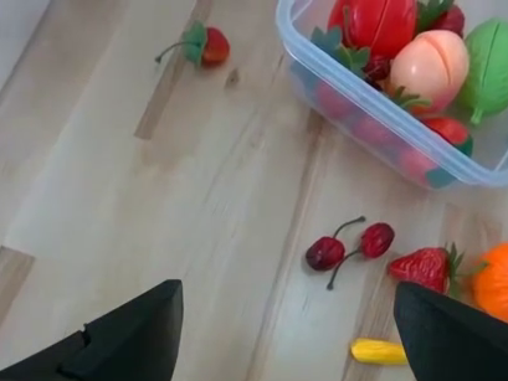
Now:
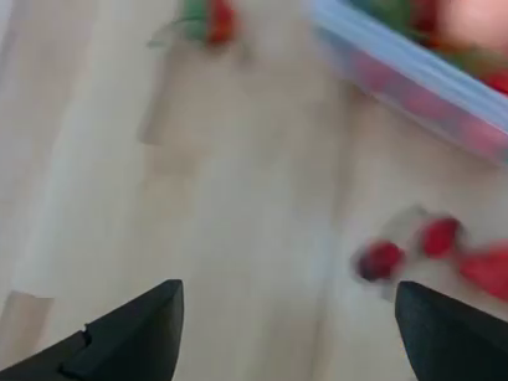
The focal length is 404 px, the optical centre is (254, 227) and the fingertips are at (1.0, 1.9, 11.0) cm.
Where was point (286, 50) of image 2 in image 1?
[265, 76]
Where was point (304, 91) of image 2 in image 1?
[277, 111]
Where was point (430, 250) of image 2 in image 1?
[368, 250]
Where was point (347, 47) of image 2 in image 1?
[313, 80]
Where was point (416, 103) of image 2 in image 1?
[365, 132]
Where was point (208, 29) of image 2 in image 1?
[202, 54]
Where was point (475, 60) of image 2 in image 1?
[412, 103]
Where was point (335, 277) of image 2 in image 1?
[286, 267]
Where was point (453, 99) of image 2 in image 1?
[395, 130]
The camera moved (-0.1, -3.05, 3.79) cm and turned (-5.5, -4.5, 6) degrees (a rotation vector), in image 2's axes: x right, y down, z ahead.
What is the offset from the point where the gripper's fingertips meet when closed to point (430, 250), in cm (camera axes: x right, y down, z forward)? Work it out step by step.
Match in image 1: (368, 250)
Lens distortion: small
Without the rotation = (368, 250) rotated by (5.5, 4.5, -6) degrees = (403, 197)
Shift in y = 197 - 250 = -53 px
Pixels from centre = 197 - 227 = -30 px
Depth = (focal length · move down - pixels from centre · move ahead) / shift = (404 · (-3.05) - (-30) · 3.79) / (-53) = (-1232.2 - (-113.7)) / (-53) = -1118.5 / (-53) = 21.1 cm
Right of the camera = (x - centre x) · depth / focal length = (430 - 254) · 21.1 / 404 = 9.2 cm
Down from the camera = (y - centre y) · depth / focal length = (250 - 227) · 21.1 / 404 = 1.2 cm
Offset = (right, down, depth) - fingertips = (9.2, 1.2, 21.1) - (1.0, 1.9, 11.0) = (8.2, -0.7, 10.1) cm
Between the fingers? no
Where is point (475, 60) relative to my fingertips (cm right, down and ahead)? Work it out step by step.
Match in image 1: (412, 103)
Lens distortion: small
Without the rotation = (412, 103) rotated by (5.5, 4.5, -6) degrees = (439, 35)
Shift in x = 439 - 475 = -36 px
Pixels from centre = 439 - 254 = 185 px
Depth = (focal length · move right - pixels from centre · move ahead) / shift = (404 · (-0.1) - 185 · 3.79) / (-36) = (-40.4 - 701.15) / (-36) = -741.55 / (-36) = 20.6 cm
Right of the camera ≈ 11.4 cm
Down from the camera ≈ -8.6 cm
Offset = (right, down, depth) - fingertips = (11.4, -8.6, 20.6) - (1.0, 1.9, 11.0) = (10.4, -10.5, 9.6) cm
Between the fingers? no
